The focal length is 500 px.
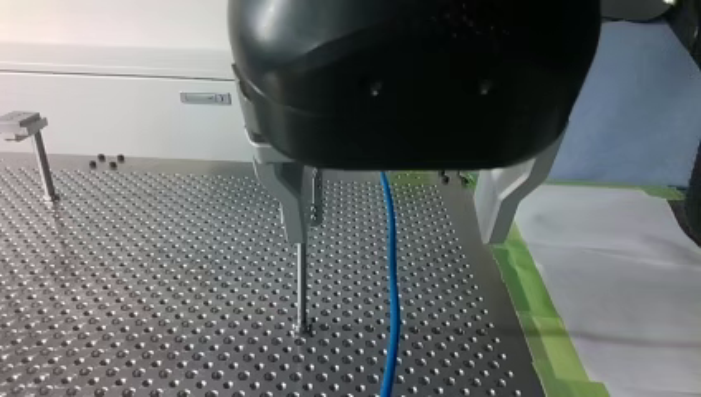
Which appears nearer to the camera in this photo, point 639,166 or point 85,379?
point 85,379

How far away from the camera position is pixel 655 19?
1113 millimetres

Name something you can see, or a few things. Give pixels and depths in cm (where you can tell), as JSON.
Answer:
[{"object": "thin post", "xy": [301, 280], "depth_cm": 42.0}, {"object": "cable", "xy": [394, 273]}]

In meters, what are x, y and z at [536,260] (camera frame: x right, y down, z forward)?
(0.205, 0.053, 0.572)

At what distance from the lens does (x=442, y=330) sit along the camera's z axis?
1.477 feet

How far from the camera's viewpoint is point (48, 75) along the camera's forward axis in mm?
1160

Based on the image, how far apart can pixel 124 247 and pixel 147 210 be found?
90mm

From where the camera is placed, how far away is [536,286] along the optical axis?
521 mm

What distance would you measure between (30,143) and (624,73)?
1.348 meters

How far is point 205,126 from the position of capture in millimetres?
1213

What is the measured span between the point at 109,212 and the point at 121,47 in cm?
91.9

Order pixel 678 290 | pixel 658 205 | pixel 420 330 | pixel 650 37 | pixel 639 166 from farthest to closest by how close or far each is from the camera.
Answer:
pixel 650 37, pixel 639 166, pixel 658 205, pixel 678 290, pixel 420 330

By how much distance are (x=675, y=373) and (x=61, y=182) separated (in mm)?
743

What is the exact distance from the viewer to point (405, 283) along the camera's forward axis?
1.685ft

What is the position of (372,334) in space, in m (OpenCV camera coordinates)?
(0.015, 0.106, 0.440)

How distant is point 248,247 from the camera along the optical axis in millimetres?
562

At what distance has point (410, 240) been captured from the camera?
1.951ft

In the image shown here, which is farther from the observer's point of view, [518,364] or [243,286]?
[243,286]
